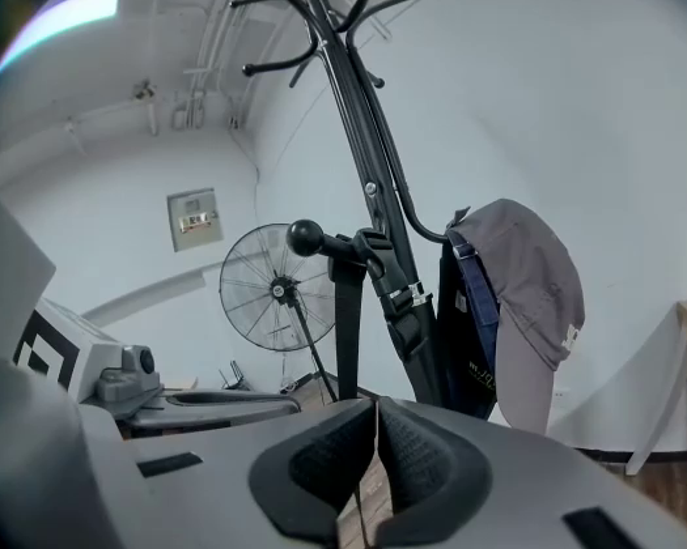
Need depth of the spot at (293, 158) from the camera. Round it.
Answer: 156 centimetres
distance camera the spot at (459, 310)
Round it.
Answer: 25 centimetres
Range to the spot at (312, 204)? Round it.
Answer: 146 centimetres
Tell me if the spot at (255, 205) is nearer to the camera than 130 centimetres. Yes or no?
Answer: No
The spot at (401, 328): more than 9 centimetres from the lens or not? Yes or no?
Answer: Yes
